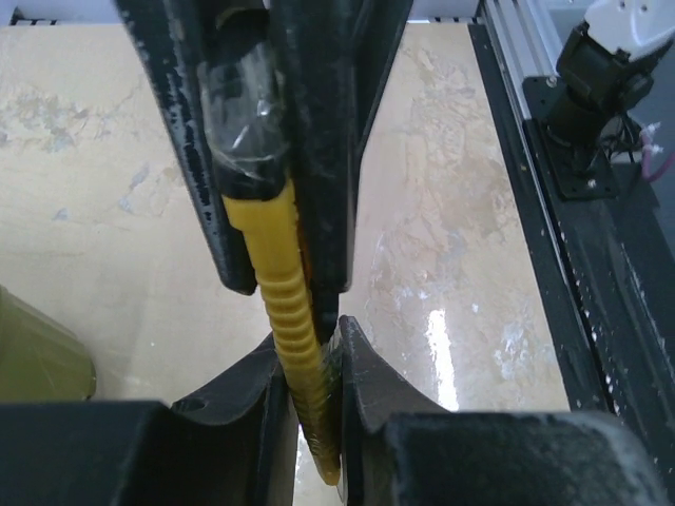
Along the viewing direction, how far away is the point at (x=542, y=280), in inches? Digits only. 17.1
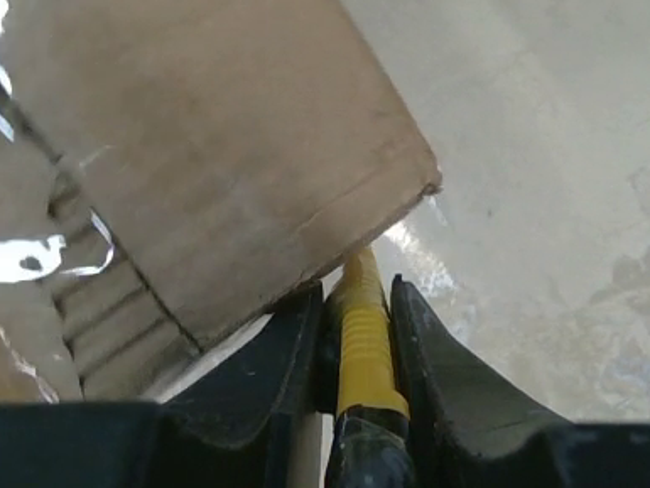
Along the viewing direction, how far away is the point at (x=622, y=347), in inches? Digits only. 15.2
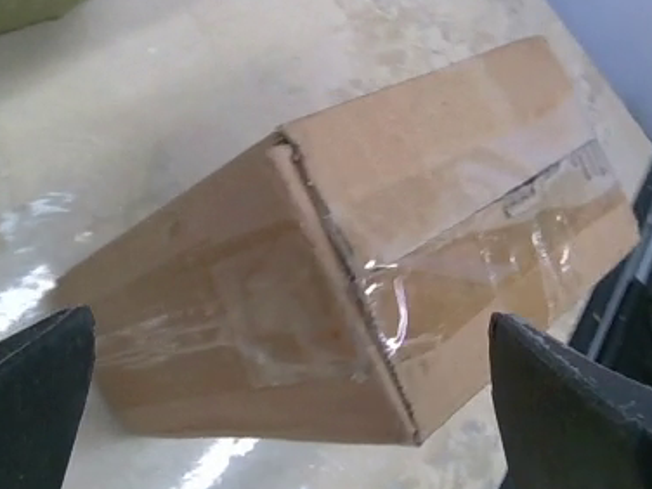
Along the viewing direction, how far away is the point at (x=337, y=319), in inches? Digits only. 7.9
